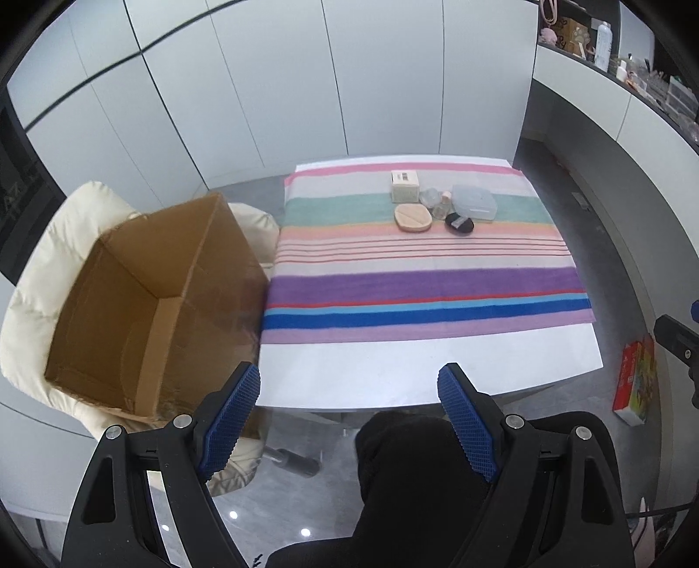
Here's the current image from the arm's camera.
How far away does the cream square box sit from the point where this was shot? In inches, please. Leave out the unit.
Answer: 18
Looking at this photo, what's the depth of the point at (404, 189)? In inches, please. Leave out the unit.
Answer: 18
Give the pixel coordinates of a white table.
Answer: (428, 371)
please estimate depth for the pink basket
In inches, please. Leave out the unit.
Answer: pink basket not visible
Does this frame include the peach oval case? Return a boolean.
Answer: true
